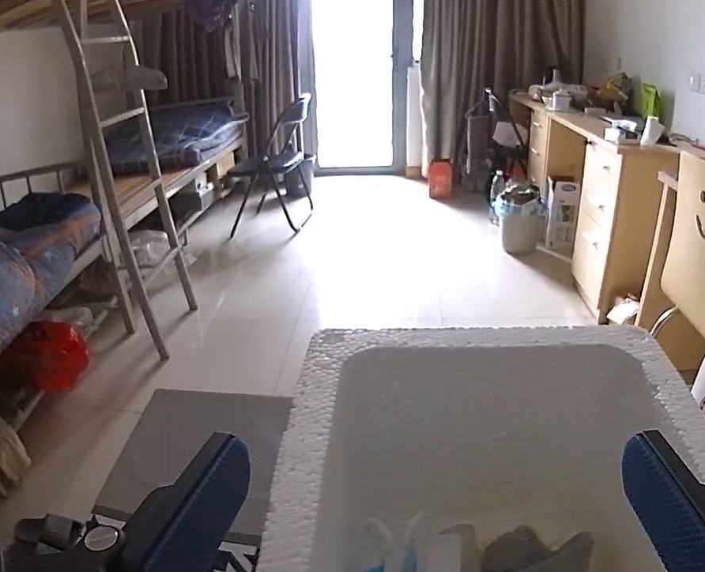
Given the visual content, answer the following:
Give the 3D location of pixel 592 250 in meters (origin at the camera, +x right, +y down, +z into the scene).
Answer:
(0.874, -0.137, 1.629)

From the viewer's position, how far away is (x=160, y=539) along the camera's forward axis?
0.072 meters

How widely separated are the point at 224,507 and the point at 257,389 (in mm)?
1410

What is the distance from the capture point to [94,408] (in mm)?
1359

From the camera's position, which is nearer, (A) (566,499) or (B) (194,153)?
(A) (566,499)

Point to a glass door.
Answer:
[352,49]

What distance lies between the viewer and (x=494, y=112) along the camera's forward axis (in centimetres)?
255.0

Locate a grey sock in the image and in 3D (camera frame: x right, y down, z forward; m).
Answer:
(534, 570), at (0.079, 0.132, 0.185)

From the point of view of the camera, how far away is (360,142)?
3.299 meters

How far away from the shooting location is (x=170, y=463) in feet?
1.068

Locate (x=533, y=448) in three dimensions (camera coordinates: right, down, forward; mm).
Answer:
(82, 76, 206)

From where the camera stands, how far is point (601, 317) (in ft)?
5.260

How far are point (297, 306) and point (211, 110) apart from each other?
174.5 cm

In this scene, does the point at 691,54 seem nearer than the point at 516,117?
Yes

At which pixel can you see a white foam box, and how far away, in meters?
(305, 547), 0.118 meters

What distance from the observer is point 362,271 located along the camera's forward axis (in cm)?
211.5

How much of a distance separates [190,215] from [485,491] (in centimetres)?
258.3

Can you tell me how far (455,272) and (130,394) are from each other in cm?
138.4

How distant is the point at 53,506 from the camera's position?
3.314 feet

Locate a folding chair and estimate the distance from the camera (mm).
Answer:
[273,167], 2552 mm

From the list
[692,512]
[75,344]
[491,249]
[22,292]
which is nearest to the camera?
[692,512]
